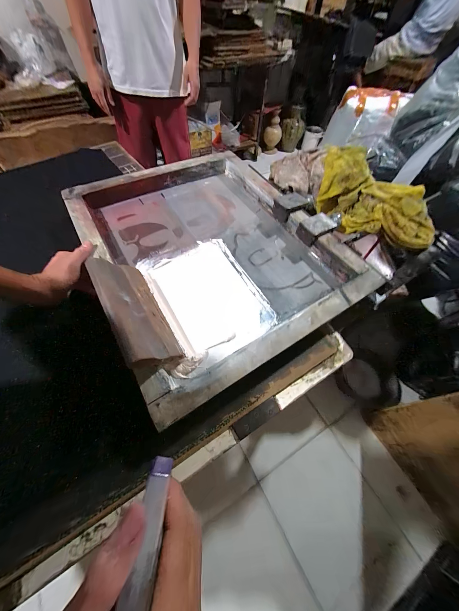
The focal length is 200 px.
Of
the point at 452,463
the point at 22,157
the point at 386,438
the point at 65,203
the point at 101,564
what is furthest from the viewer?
the point at 22,157

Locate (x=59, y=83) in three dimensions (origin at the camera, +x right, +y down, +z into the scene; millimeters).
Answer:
(-1018, -1335, 1208)

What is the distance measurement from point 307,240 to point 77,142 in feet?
5.243

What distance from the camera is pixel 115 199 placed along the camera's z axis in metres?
0.531

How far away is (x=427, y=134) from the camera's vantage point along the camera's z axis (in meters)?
0.674

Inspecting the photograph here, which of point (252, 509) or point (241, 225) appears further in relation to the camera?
point (252, 509)

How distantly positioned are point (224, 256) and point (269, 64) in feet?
6.692

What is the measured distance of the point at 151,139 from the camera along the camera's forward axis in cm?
121.9

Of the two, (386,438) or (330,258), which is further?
(386,438)

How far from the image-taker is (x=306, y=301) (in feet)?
1.355

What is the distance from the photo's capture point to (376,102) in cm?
128.7

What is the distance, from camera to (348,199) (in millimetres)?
527

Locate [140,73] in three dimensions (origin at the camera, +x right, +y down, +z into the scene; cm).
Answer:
(-44.2, -114.8, 99.6)

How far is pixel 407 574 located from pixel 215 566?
63.2cm

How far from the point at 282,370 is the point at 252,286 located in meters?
0.178

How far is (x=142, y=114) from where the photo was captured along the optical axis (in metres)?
1.064

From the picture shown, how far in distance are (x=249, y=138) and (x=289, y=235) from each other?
2.162m

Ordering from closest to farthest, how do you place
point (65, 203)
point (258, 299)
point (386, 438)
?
point (258, 299) → point (65, 203) → point (386, 438)

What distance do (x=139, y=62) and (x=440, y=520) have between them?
7.428 feet

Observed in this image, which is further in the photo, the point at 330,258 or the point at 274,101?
the point at 274,101

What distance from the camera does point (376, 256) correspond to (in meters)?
0.723

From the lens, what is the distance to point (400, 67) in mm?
1517

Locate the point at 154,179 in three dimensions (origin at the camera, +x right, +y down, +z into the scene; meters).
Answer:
(-0.206, -0.346, 0.554)
